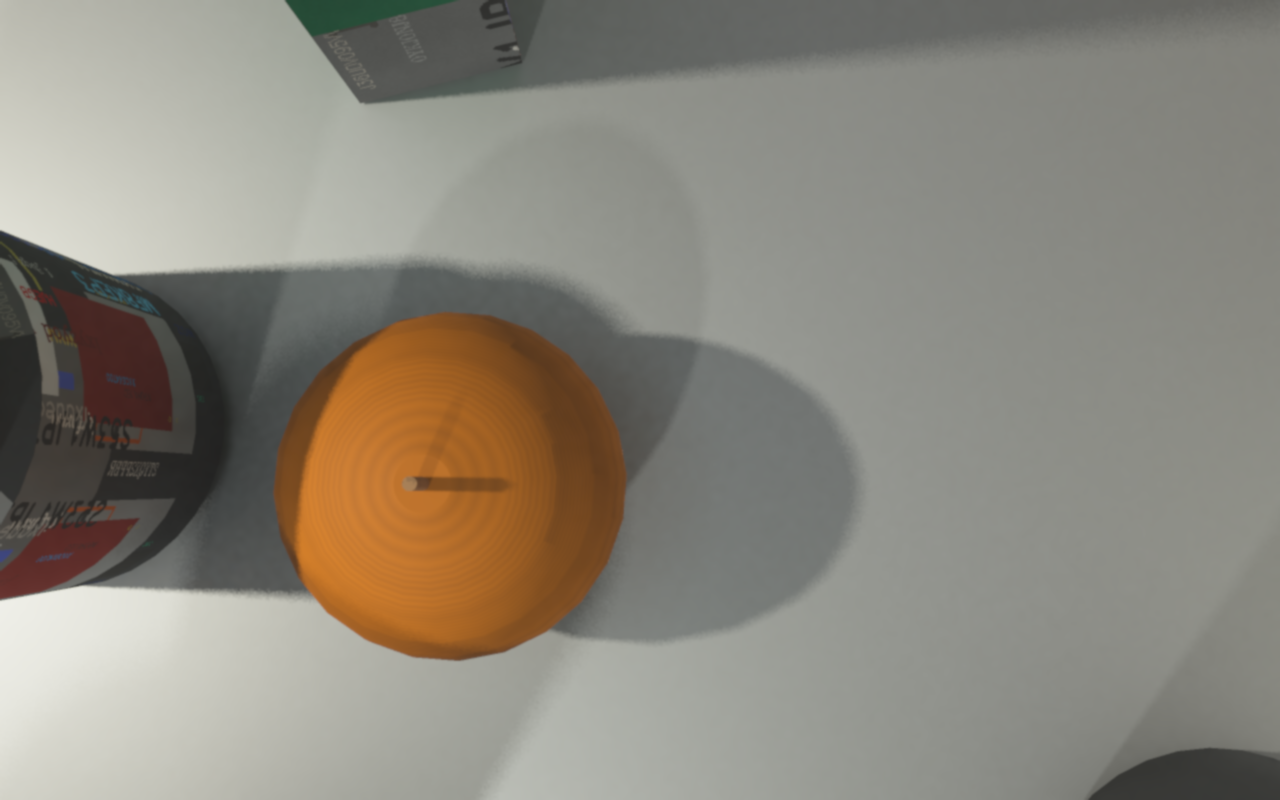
> How far back from the lens is the spot at pixel (453, 427)?
It's roughly 18.3 cm from the lens.
> How far back from the lens is the spot at pixel (361, 725)?
It's roughly 24.2 cm from the lens.
> How far back from the lens is the spot at pixel (11, 108)?
It's roughly 25.5 cm from the lens.
> How far back from the lens is the spot at pixel (101, 97)?
It's roughly 25.5 cm from the lens.
> How far back from the lens is the spot at pixel (1040, 770)?
It's roughly 24.1 cm from the lens.
> How far back from the lens is the spot at pixel (443, 79)?
It's roughly 25.2 cm from the lens.
> Distance, the spot at pixel (453, 427) to the spot at pixel (443, 79)?
approx 11.0 cm
> In the actual world, the spot at pixel (11, 108) is how far from the spot at pixel (1040, 770)?
Roughly 29.9 cm in a straight line.
